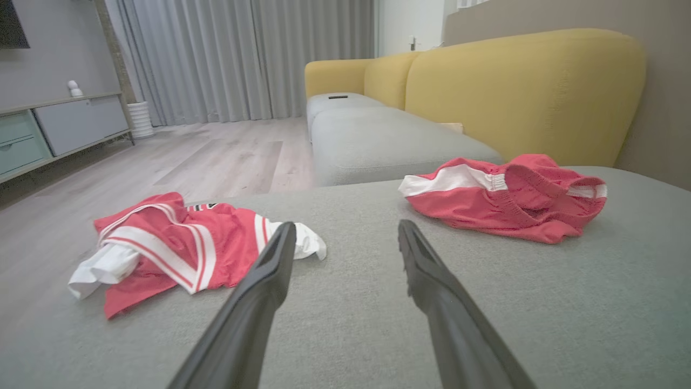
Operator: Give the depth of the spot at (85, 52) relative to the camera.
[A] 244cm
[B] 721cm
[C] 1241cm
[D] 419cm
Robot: [A] 244cm
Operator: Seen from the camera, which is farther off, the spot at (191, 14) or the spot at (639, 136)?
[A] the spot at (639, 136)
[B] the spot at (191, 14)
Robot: [B] the spot at (191, 14)
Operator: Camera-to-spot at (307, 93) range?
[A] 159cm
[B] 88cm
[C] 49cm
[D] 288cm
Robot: [D] 288cm
